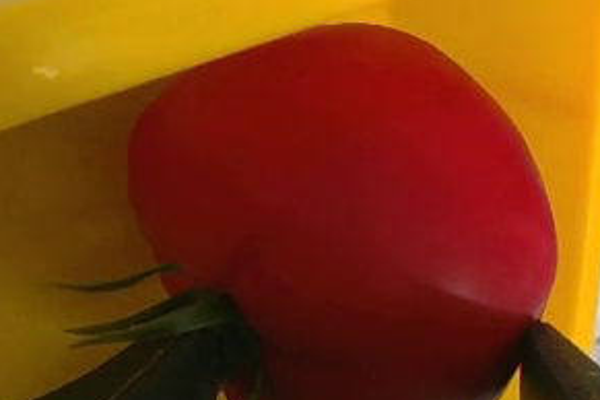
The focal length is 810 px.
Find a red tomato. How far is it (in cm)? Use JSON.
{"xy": [330, 178], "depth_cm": 11.8}
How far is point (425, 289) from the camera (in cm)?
12.1
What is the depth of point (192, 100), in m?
0.125
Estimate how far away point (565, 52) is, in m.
0.170
